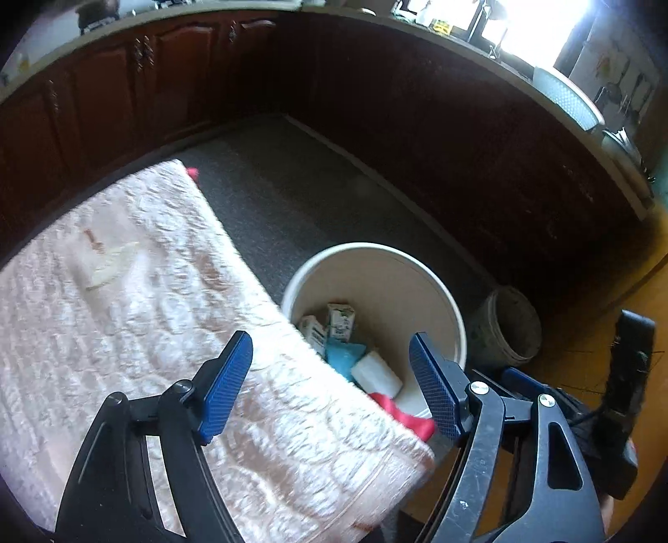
Depth estimate for the spot at pixel [192, 71], please. Report lengths in inches.

31

the camera and the spot at pixel [301, 85] more than 20 in apart?

yes

At what distance from the camera does the spot at pixel [443, 339] appear (inches)?

15

Compare the spot at pixel [356, 432] with the spot at pixel [391, 196]: which one is closer to the camera?

spot at pixel [356, 432]

Guess how far the spot at pixel [322, 193] is from the lens. Report lengths in inches.

44

Q: distance between the spot at pixel [192, 71] and the spot at pixel [391, 196] (inches)?

46

